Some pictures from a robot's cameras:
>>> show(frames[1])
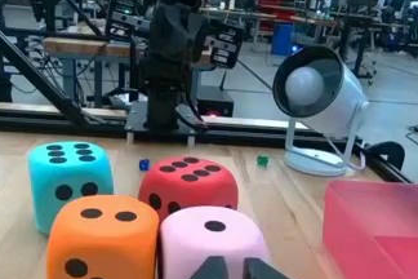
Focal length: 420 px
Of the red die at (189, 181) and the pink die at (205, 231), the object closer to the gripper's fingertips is the pink die.
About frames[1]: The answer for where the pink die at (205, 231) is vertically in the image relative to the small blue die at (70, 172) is down.
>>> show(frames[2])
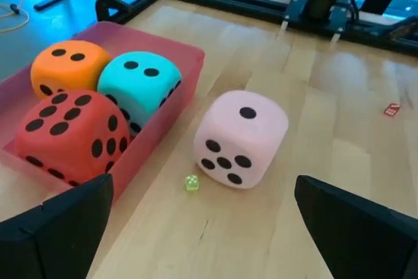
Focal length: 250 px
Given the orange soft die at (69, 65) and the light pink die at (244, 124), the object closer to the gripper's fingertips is the light pink die.
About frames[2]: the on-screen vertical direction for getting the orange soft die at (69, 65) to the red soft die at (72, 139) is down
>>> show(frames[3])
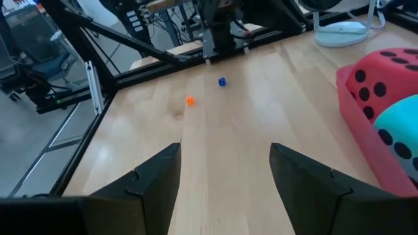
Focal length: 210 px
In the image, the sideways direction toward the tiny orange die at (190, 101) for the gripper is left.
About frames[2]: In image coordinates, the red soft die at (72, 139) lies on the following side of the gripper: left.
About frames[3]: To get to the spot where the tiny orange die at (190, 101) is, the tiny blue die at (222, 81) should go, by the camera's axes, 70 mm left, 45 mm down and 12 mm back.
